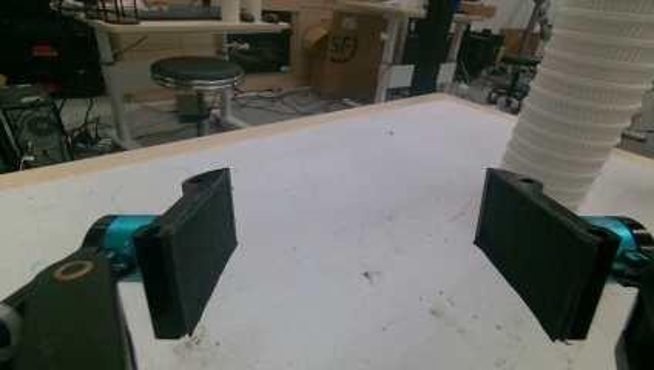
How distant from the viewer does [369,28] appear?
101.48 inches

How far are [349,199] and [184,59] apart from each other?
117.6cm

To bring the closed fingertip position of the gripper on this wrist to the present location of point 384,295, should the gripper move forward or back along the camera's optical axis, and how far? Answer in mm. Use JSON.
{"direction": "forward", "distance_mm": 114}

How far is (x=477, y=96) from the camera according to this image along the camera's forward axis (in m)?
3.352

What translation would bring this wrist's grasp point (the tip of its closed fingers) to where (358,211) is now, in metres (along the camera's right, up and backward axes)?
(0.019, -0.017, -0.195)

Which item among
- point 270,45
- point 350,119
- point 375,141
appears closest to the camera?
point 375,141

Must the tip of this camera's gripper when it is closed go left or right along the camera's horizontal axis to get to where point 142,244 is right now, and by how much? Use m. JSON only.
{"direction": "left", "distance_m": 0.046}

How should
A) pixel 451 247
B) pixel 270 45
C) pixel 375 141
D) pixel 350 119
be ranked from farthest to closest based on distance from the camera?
pixel 270 45 > pixel 350 119 > pixel 375 141 > pixel 451 247

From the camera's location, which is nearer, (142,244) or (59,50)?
(142,244)

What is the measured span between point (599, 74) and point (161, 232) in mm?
303

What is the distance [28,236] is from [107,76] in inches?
60.86

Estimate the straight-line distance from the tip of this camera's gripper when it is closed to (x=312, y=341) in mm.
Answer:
115

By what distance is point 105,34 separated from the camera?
1398 mm

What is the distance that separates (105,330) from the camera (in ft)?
0.158

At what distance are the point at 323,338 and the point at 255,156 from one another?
241mm

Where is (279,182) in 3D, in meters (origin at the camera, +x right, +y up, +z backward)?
(-0.048, 0.003, -0.341)

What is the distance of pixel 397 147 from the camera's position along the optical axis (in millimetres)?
448

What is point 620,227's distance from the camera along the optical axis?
0.245 ft

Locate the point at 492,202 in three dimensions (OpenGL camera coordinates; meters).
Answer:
(0.048, -0.005, -0.096)

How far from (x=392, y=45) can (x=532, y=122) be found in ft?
7.177

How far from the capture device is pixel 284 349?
18.6cm

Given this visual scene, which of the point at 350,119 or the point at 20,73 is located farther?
the point at 20,73

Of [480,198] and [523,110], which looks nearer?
[523,110]

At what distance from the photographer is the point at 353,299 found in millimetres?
221

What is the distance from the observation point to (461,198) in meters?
0.347

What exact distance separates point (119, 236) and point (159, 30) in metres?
1.325

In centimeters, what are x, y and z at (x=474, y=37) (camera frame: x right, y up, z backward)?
(174.8, 175.4, -395.5)
